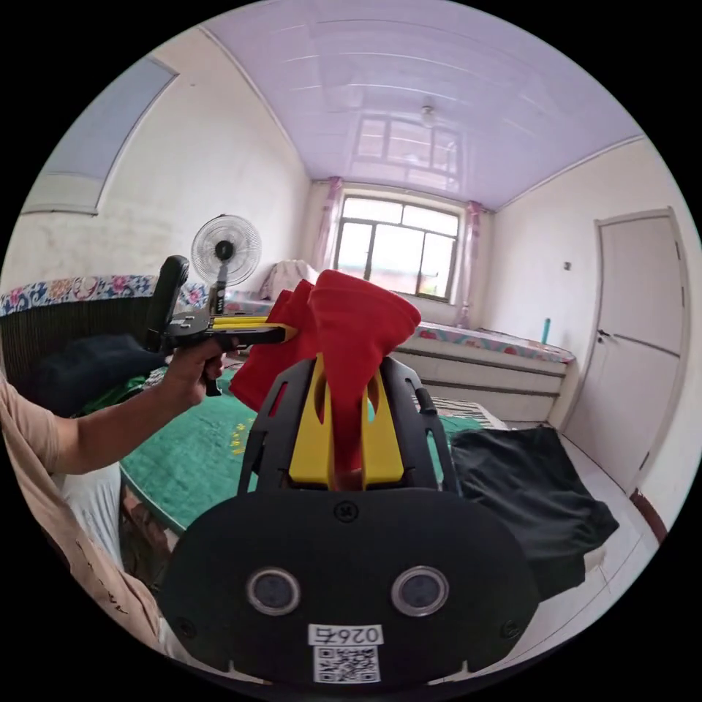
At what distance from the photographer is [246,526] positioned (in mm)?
39

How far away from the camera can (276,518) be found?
42mm

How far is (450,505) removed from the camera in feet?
0.14

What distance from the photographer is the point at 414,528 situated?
40 mm

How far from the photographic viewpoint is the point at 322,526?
42mm

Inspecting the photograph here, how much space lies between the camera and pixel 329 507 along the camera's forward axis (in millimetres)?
46

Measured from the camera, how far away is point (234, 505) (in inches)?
1.72
